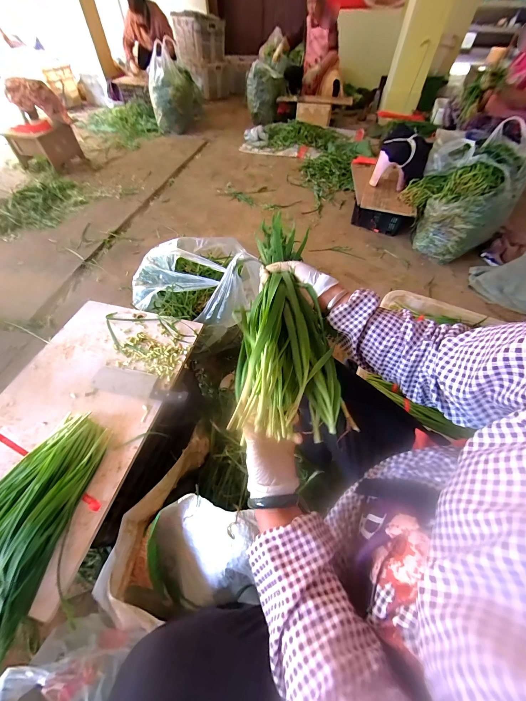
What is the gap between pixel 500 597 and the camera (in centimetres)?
18.4

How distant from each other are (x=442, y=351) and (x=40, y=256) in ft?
6.85

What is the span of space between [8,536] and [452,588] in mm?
655

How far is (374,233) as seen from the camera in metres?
1.93

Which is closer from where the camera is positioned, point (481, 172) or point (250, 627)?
point (250, 627)

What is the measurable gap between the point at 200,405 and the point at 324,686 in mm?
714

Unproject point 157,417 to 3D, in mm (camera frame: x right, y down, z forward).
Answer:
(-267, 171, 661)

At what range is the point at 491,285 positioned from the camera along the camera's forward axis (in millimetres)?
1532

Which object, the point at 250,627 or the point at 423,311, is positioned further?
the point at 423,311

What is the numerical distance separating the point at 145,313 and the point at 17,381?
36.9 centimetres

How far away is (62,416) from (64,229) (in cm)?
175.8

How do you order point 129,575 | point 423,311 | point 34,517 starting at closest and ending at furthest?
point 34,517 < point 129,575 < point 423,311

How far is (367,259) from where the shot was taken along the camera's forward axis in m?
1.73

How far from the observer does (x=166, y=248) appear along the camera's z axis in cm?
99.4

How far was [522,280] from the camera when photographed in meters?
1.50

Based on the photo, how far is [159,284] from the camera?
3.140 feet

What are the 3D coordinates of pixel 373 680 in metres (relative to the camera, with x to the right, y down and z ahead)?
(0.098, 0.293, 0.231)

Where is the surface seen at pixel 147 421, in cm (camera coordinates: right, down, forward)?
(-27.9, 17.0, 62.8)

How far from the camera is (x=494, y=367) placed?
0.883 feet

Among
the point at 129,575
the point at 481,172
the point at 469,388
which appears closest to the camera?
the point at 469,388

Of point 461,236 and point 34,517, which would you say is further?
point 461,236

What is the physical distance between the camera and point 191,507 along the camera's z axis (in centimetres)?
55.1

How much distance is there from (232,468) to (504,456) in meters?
0.62
